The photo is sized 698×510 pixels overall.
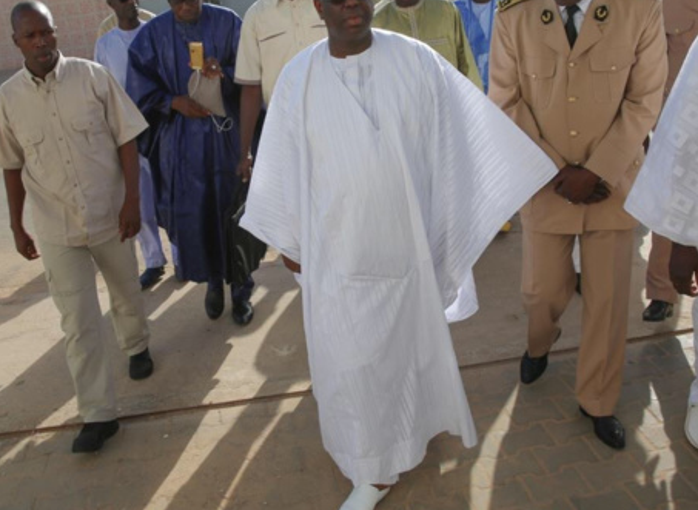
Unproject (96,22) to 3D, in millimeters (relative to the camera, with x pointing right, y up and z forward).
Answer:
(-5470, 5045, 16767)

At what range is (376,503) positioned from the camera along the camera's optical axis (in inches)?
114

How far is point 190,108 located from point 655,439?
296 centimetres

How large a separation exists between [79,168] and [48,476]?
1309 mm

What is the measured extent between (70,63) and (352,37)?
1.45 m

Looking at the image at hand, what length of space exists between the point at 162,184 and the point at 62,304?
1.41 m

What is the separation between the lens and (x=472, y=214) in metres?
2.96

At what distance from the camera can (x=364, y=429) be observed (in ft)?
9.31

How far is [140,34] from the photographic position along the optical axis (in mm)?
4460

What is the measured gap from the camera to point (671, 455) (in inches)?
118

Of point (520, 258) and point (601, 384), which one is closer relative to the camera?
point (601, 384)

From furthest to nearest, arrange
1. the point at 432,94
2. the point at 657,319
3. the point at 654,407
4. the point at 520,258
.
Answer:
the point at 520,258
the point at 657,319
the point at 654,407
the point at 432,94

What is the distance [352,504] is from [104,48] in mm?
3786

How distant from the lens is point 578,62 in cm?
300

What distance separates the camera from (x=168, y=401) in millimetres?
3820

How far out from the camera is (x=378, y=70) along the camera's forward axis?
2.72 metres

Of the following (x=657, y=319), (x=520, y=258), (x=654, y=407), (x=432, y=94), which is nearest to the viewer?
(x=432, y=94)

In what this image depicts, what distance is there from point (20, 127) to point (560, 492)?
2645mm

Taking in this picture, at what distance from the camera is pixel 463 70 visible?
4.97 m

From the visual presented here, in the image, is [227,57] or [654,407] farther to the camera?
[227,57]

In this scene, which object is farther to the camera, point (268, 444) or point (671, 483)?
point (268, 444)

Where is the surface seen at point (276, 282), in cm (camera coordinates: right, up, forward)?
(-48, -18, 517)

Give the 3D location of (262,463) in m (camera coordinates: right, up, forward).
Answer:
(-0.35, -0.86, 3.26)
